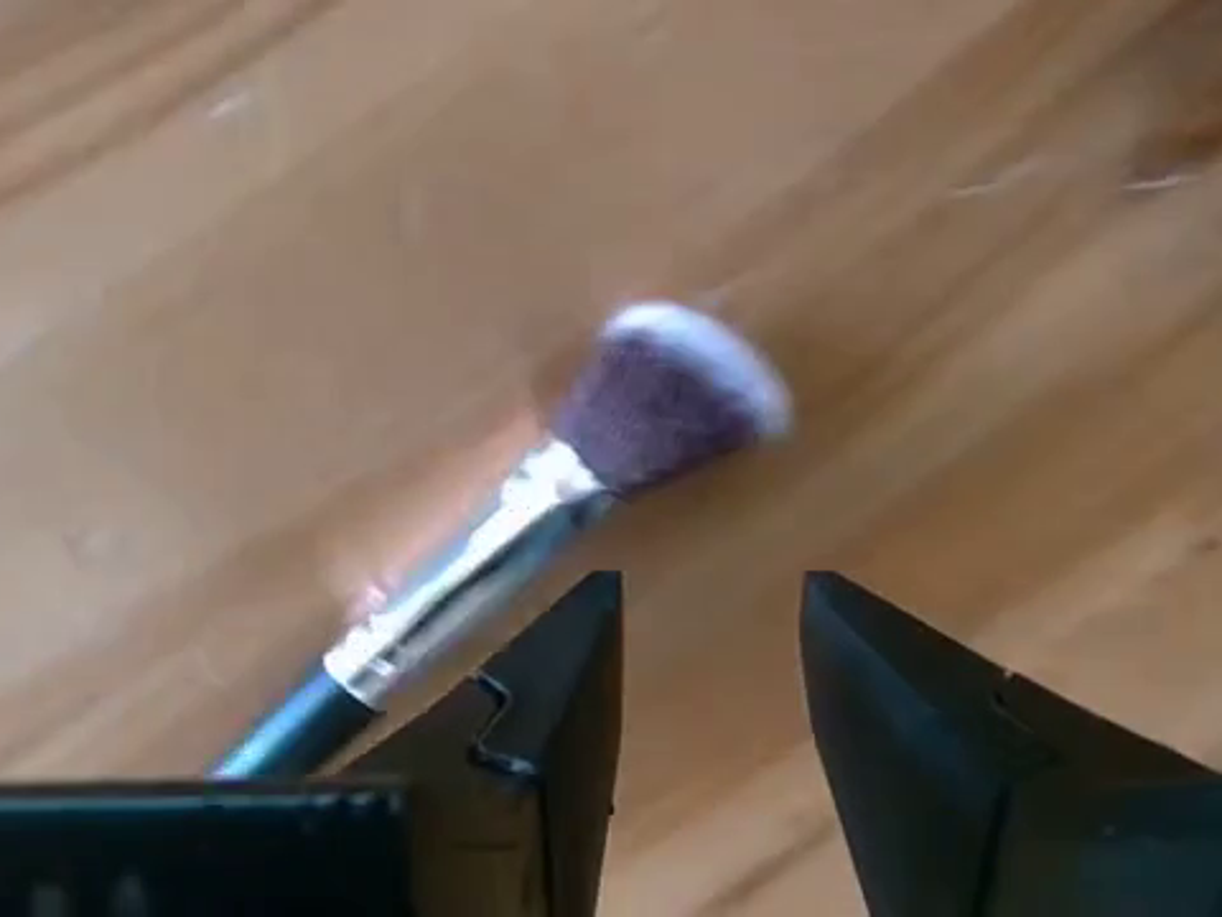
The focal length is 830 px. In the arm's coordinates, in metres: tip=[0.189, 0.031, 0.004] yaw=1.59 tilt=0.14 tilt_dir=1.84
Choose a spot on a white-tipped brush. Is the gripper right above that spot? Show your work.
White-tipped brush: at (678, 396)
Going straight down, the gripper lands at: (689, 527)
Gap right in the picture ≈ -0.004 m
Gap up in the picture ≈ 0.024 m
Picture right, in the arm's axes = (cos(yaw), sin(yaw)) = (cos(1.59), sin(1.59)) = (-0.019, 1.000)
Picture up, in the arm's axes = (-sin(yaw), cos(yaw)) = (-1.000, -0.019)
Move = gap right × picture right + gap up × picture up = -0.004 × (-0.019, 1.000) + 0.024 × (-1.000, -0.019) = (-0.024, -0.004) m
Target = tip + move = (0.189, 0.031) + (-0.024, -0.004) = (0.165, 0.027) m
Length of the move = √((-0.024)² + (-0.004)²) = 0.024 m
Lined up (within 0.02 m)? 0.024 ≥ 0.02, so no
